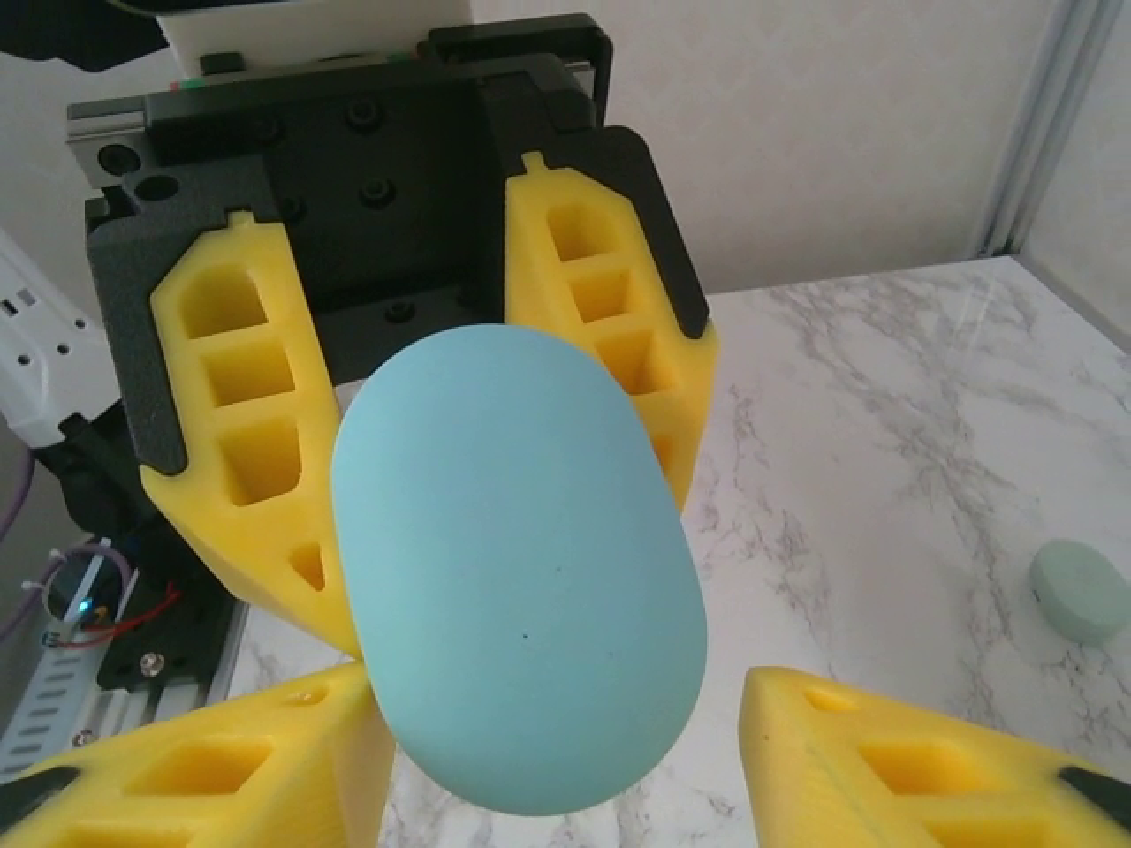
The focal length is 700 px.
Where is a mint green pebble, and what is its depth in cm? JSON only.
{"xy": [1082, 587], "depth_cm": 39.5}
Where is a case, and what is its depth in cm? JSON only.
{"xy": [511, 564], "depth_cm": 7.8}
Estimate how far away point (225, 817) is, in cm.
5.6
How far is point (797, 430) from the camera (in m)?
0.54
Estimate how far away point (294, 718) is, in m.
0.07
